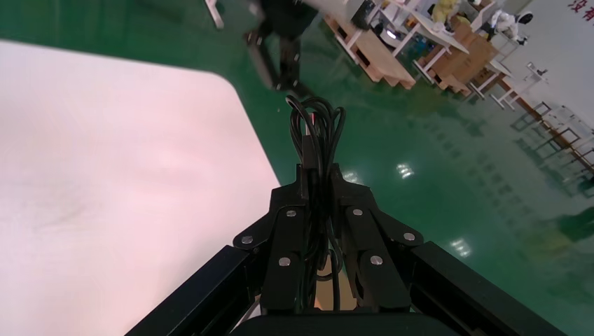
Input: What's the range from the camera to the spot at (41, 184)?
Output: 37 centimetres
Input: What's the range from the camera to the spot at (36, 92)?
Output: 44 centimetres
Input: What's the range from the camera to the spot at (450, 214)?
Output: 226 centimetres
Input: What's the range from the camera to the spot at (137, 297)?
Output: 35 centimetres
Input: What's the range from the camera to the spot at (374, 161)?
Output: 225 centimetres
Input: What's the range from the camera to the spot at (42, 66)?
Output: 47 centimetres
